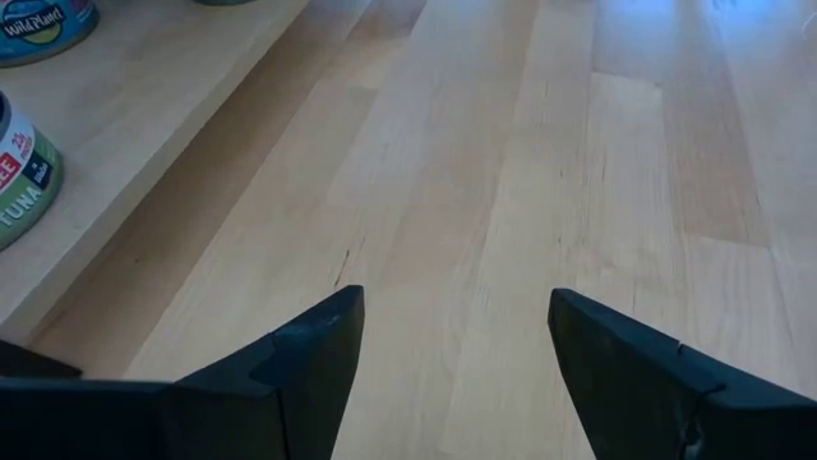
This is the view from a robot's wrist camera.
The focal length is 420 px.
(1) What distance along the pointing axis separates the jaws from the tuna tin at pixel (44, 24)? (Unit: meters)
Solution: 0.157 meters
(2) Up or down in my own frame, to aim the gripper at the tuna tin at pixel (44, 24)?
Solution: up
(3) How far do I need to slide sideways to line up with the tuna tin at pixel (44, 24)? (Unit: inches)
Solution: left by 8.5 inches
